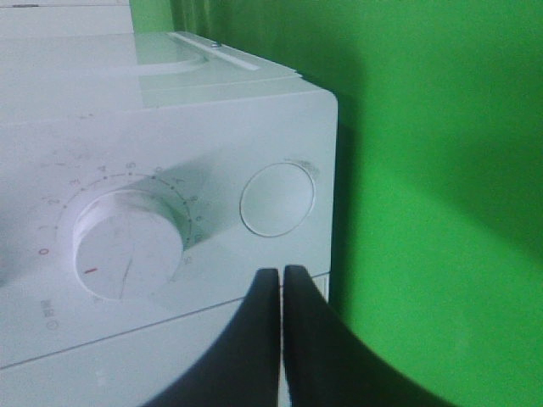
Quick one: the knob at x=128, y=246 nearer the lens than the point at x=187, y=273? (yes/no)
yes

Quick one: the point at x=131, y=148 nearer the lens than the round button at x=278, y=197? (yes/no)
yes

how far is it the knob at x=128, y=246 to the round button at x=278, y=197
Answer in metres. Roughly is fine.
About 0.07 m apart.

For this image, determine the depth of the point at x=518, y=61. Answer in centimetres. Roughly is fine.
12 cm, roughly.

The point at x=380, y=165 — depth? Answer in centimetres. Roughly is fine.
Estimated at 18 cm.

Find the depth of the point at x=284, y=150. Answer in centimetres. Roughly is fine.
Roughly 18 cm.

